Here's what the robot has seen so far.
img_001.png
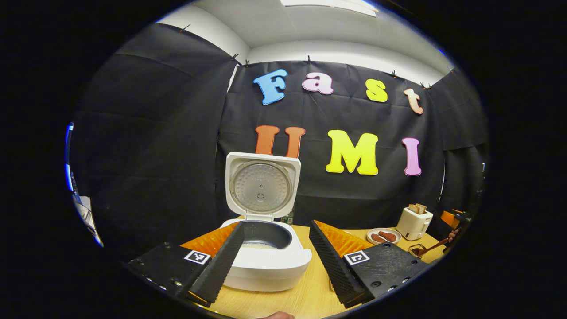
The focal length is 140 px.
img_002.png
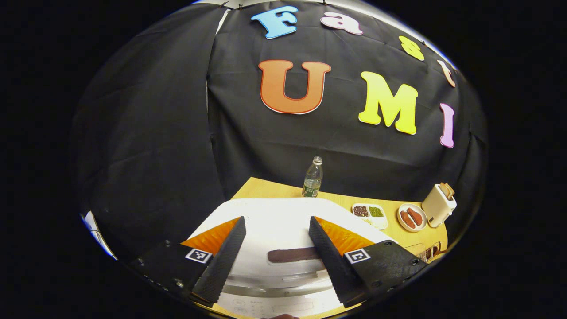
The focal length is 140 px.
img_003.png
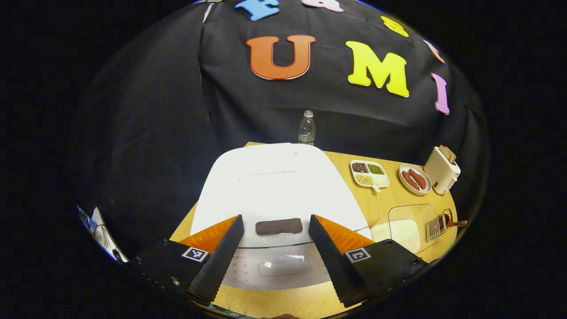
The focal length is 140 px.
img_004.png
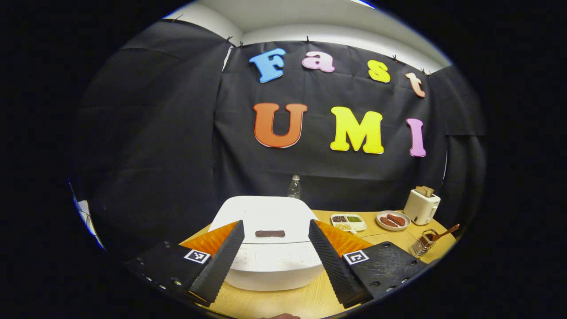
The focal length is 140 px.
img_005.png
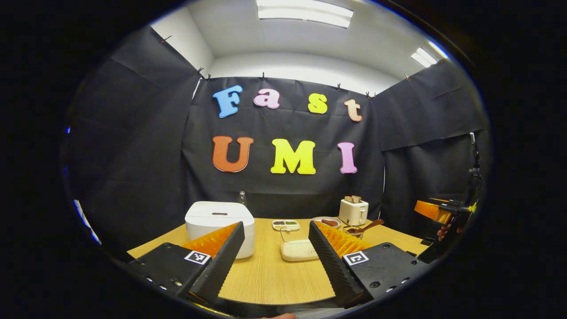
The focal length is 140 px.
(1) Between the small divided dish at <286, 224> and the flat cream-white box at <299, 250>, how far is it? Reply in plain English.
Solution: Around 320 millimetres, point to point.
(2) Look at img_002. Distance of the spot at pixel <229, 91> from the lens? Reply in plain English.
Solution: Roughly 533 millimetres from the viewpoint.
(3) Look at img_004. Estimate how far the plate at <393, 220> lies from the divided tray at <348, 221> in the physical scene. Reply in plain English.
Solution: About 239 millimetres apart.
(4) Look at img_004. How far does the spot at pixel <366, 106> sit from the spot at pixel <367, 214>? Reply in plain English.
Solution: I get 685 millimetres.
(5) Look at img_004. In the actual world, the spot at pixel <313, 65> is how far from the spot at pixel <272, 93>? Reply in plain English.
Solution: It's about 351 millimetres.
